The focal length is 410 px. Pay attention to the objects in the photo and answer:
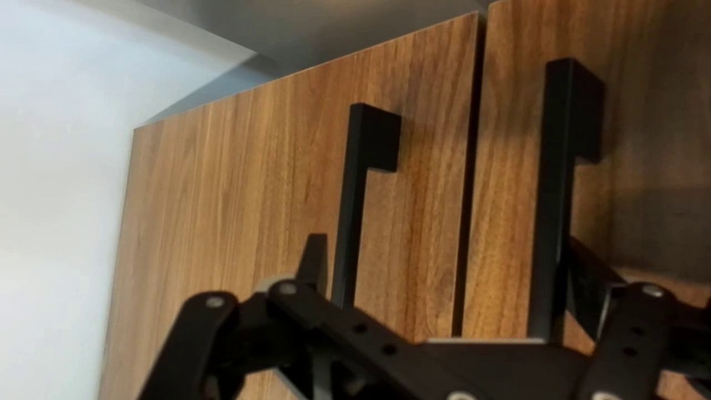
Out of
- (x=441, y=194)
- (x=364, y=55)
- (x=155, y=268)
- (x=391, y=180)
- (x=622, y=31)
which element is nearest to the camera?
(x=622, y=31)

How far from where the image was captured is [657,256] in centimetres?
14.4

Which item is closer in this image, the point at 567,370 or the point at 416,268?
the point at 567,370

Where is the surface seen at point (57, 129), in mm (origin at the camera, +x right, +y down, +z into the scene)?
(-428, -103, 580)

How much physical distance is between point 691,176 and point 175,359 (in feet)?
0.550

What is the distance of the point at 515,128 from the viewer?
18.8 cm

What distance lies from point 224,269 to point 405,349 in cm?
32.2

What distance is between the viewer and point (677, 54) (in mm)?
147

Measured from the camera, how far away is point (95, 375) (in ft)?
2.018

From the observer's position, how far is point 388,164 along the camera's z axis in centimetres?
23.3

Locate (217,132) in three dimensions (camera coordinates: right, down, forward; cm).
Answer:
(-14.5, -7.1, 41.8)

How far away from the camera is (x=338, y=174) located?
277mm

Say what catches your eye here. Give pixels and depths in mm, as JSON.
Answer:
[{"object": "black bar handle", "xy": [349, 211], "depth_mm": 214}]

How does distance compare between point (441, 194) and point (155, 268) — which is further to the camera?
point (155, 268)

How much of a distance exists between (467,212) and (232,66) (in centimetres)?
66.8

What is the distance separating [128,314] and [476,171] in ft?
1.772

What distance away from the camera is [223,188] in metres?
0.394

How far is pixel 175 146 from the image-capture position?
1.635 ft
